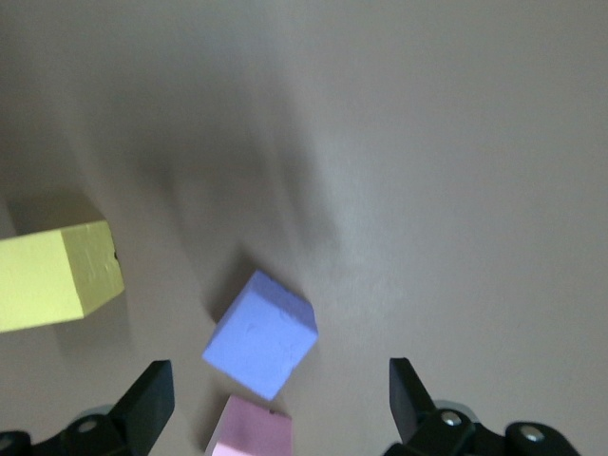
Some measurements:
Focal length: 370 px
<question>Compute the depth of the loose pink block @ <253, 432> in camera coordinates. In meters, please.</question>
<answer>Roughly 0.280 meters from the viewpoint.</answer>
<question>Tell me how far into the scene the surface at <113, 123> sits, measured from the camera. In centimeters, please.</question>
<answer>The camera is 27.9 centimeters from the surface at <113, 123>.</answer>
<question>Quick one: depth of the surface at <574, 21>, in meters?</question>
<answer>Its depth is about 0.280 meters.</answer>
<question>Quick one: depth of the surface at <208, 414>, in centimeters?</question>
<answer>31.7 centimeters, roughly.</answer>
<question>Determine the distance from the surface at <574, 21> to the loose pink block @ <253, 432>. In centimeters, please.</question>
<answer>Looks like 40.1 centimeters.</answer>
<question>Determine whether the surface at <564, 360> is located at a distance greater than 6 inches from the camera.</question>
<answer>yes</answer>
